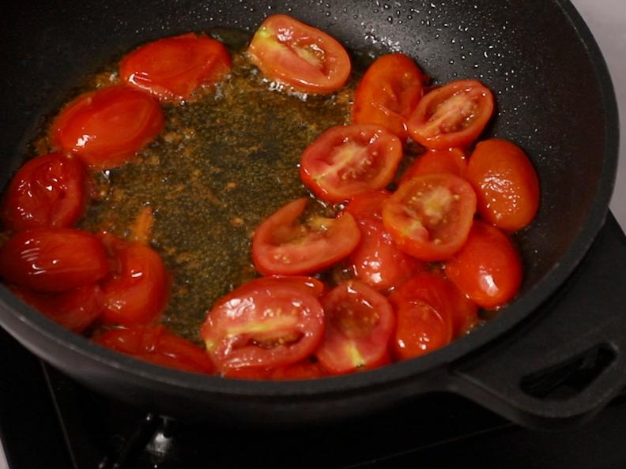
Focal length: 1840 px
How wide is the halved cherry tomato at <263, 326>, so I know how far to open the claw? About 3.5 cm
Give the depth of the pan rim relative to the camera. About 62.1 cm
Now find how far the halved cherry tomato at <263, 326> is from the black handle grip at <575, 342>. About 12.8 cm
